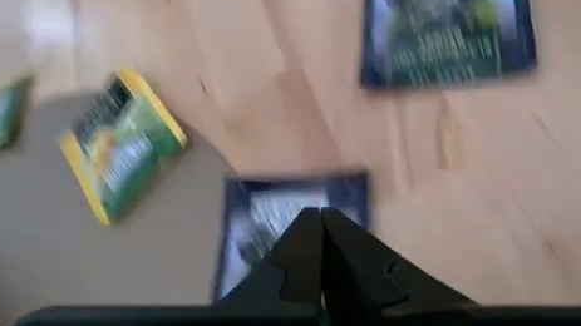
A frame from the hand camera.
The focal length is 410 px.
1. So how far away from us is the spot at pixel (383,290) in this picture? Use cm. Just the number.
6
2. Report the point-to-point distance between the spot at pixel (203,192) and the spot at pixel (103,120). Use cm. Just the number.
9
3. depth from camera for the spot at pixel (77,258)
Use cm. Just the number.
21
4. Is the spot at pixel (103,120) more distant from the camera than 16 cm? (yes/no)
Yes
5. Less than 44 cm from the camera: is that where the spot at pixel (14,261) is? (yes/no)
Yes
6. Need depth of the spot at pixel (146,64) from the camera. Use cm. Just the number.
24
